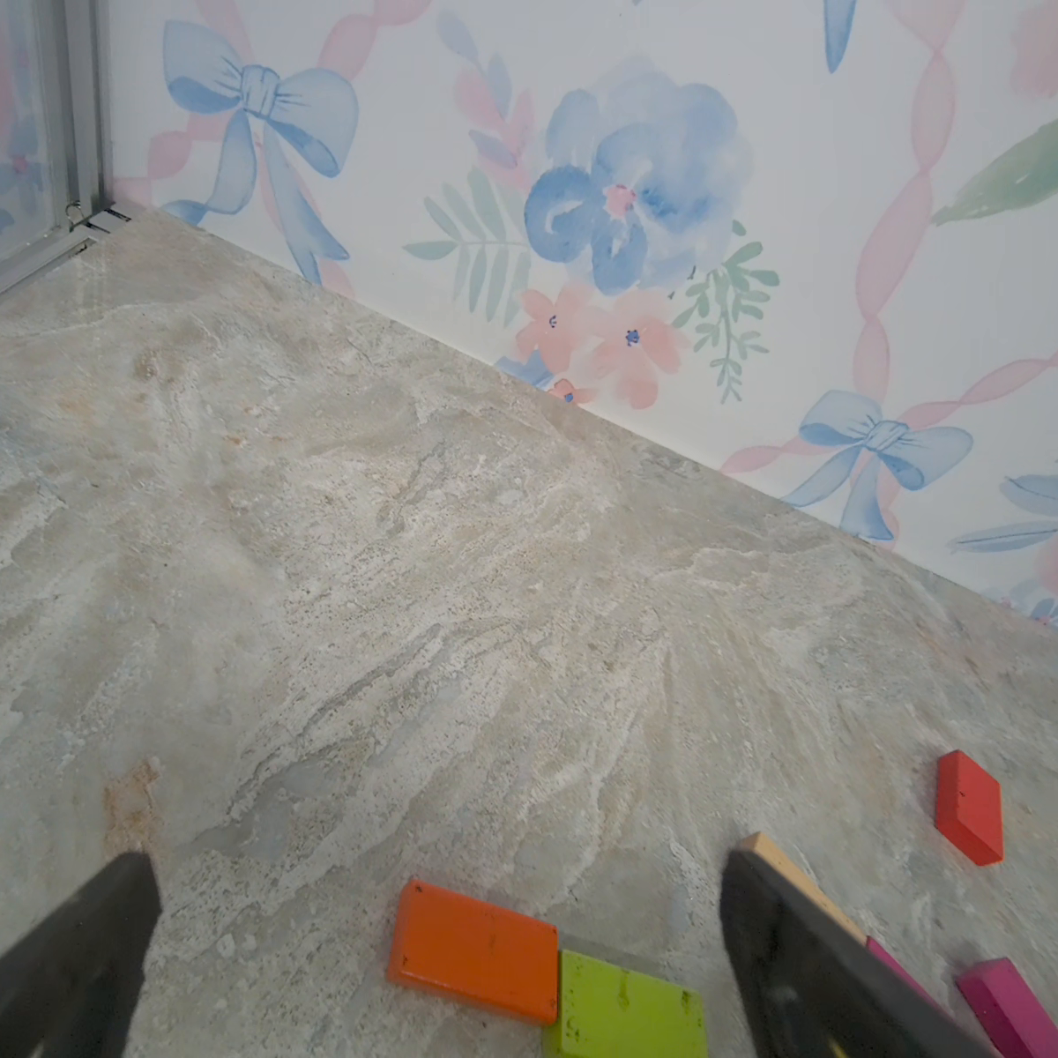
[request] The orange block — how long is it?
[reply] around 6.3 centimetres
